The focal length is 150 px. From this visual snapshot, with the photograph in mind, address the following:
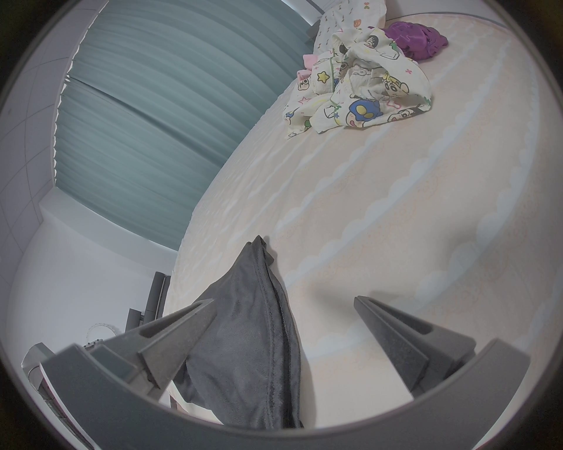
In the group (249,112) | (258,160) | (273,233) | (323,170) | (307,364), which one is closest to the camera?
(307,364)

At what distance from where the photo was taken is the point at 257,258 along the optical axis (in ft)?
0.601

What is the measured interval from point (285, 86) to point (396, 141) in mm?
1509

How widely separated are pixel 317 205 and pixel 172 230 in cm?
243.6

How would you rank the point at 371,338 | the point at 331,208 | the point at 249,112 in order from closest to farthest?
the point at 371,338
the point at 331,208
the point at 249,112

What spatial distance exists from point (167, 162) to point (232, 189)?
4.740 ft

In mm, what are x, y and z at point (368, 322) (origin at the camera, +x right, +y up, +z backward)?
(50, -56, -70)

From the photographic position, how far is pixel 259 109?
1191mm

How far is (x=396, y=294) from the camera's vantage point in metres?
0.084

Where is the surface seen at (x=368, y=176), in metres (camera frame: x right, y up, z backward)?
(0.091, 0.051, -0.141)

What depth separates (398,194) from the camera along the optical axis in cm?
11.0

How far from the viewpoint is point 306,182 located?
0.214 m

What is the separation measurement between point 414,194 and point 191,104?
66.32 inches

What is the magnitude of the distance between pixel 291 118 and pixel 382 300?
329 millimetres

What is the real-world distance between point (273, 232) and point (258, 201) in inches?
4.26

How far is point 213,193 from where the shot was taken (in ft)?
2.804

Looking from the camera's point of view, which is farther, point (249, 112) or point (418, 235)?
point (249, 112)

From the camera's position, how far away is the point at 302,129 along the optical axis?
0.962 feet

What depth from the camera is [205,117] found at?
1139 millimetres

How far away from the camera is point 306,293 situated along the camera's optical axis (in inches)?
5.53

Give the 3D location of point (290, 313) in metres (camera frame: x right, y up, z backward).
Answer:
(0.009, -0.088, -0.140)

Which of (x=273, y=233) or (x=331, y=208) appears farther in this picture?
(x=273, y=233)
